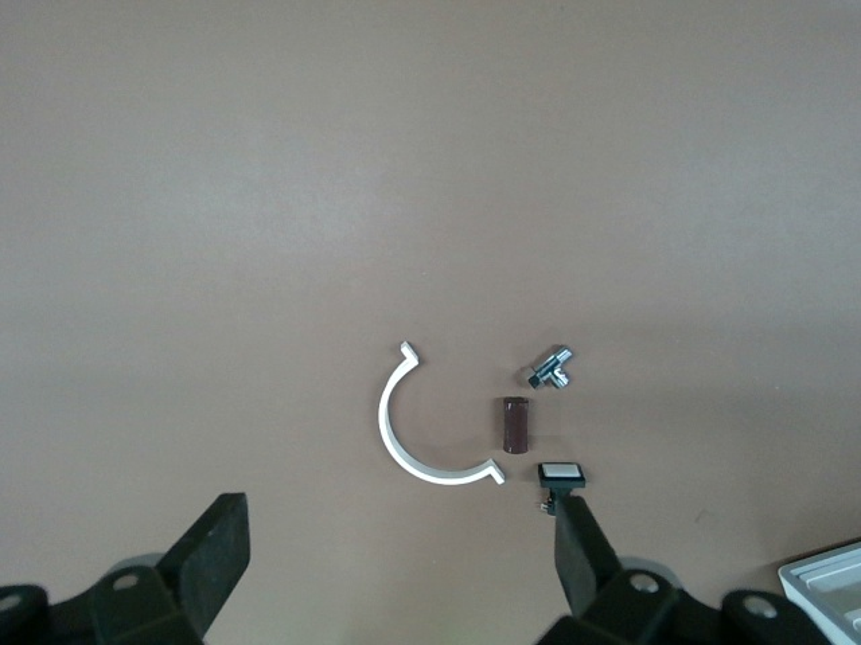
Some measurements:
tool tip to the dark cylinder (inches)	17
